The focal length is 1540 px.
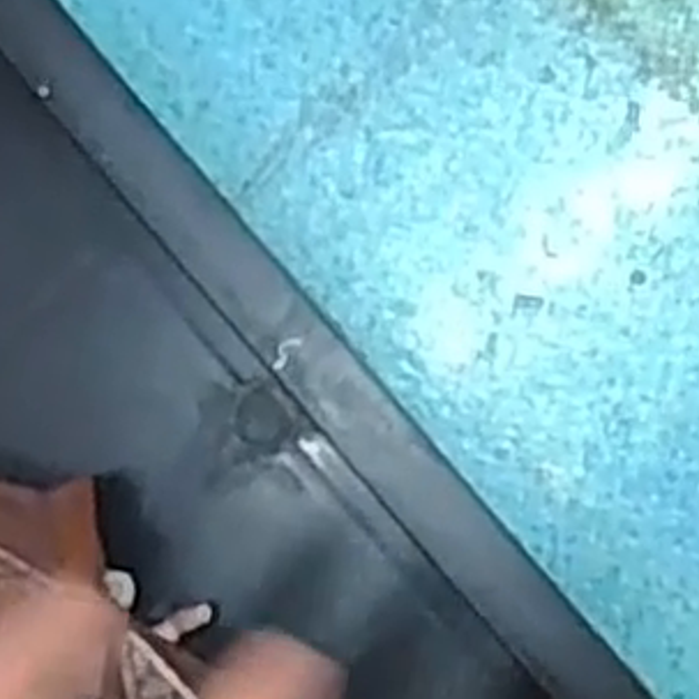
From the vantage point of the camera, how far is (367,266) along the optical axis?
0.432 meters

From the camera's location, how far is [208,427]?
1.431 feet

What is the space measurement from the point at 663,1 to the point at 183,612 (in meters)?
0.213

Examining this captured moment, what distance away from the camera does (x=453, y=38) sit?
0.429 m

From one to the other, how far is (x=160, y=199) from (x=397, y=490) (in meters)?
0.083

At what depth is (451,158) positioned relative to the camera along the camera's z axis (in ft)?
1.409

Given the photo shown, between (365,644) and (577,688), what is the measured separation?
99 millimetres

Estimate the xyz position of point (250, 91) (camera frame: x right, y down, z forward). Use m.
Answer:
(-0.027, -0.072, 0.436)

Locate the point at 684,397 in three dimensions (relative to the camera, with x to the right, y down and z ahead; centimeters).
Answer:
(9.2, 1.3, 42.0)

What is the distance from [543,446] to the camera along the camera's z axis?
1.392 feet

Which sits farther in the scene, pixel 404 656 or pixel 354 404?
pixel 404 656

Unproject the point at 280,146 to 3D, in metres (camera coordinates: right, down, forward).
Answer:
(-0.019, -0.057, 0.434)

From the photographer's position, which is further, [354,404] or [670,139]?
[670,139]

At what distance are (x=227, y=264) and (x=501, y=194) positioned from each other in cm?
11.2

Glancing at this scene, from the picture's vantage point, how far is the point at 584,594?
42.3 centimetres

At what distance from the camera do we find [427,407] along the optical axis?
1.404ft

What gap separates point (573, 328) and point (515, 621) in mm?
109

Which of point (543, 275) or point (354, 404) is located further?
point (543, 275)

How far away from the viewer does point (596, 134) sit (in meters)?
0.424

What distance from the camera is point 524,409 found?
0.425m

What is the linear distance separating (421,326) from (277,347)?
0.318 ft
